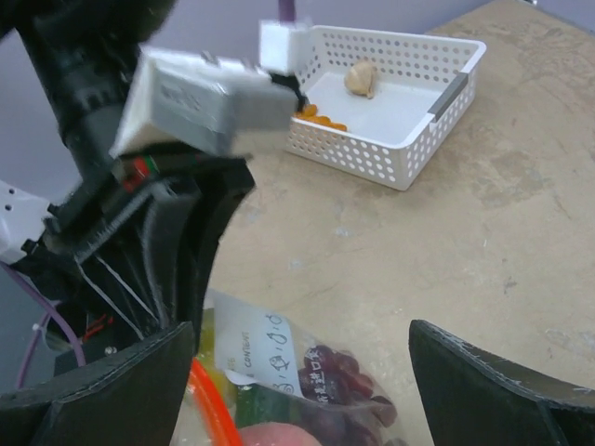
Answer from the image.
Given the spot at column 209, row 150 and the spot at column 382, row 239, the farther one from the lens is the spot at column 382, row 239.
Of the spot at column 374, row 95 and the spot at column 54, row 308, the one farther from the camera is the spot at column 374, row 95.
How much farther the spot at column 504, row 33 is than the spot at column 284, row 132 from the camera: 47.7cm.
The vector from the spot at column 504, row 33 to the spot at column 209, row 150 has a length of 67.3cm.
